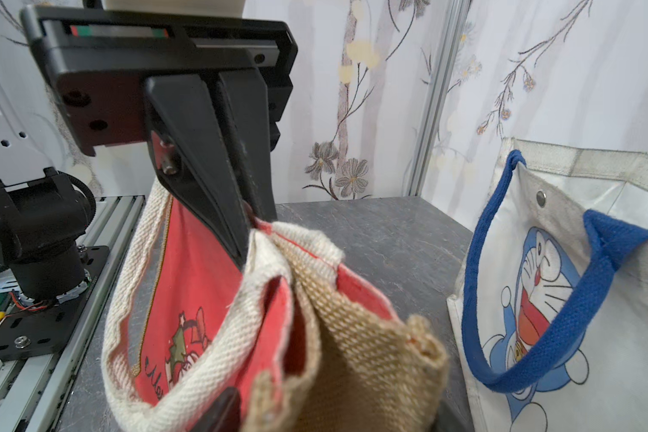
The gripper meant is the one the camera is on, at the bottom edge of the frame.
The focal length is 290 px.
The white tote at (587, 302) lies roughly 16.4 cm from the fingertips.
